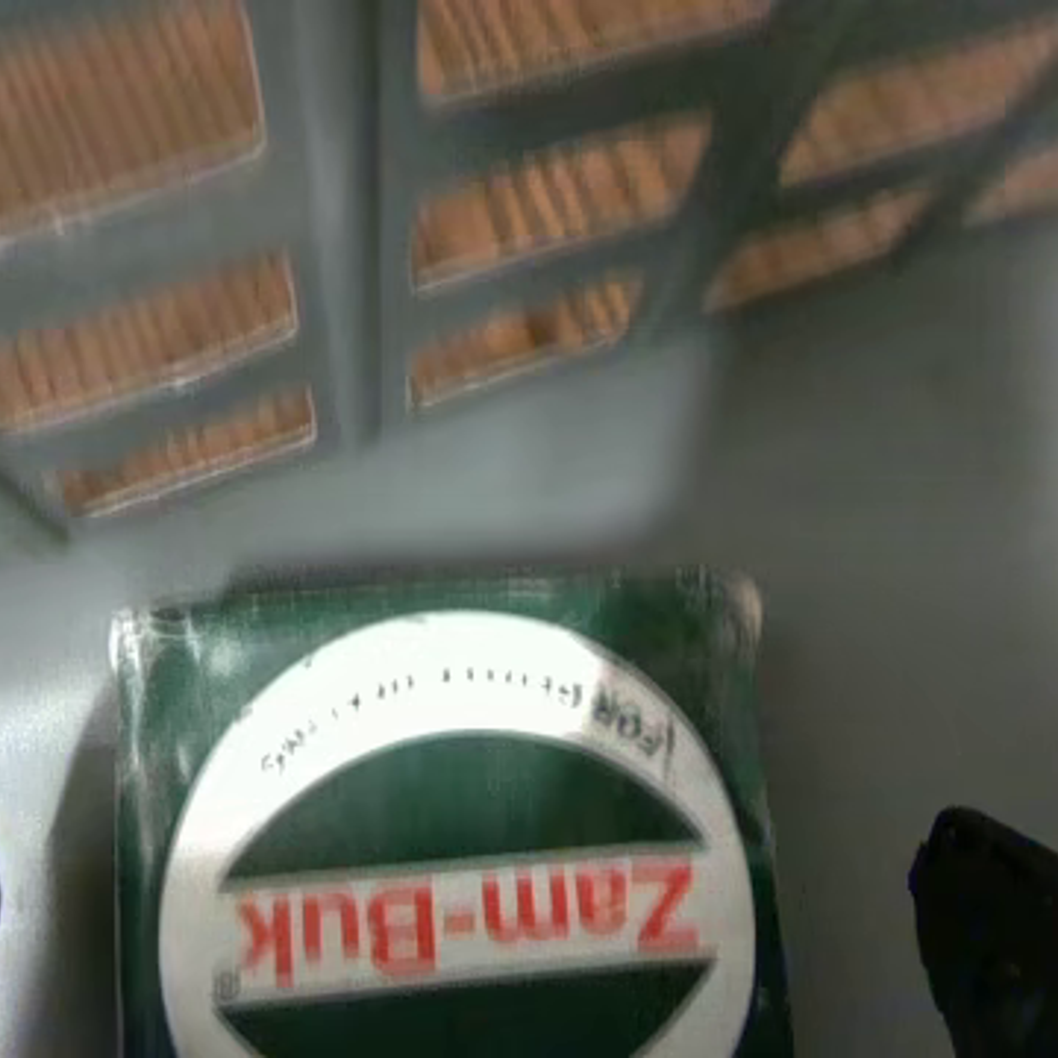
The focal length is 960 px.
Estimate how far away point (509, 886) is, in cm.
8.9
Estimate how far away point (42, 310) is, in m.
0.064
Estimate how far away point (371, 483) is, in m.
0.112
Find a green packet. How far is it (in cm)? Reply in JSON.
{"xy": [445, 836], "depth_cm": 9.0}
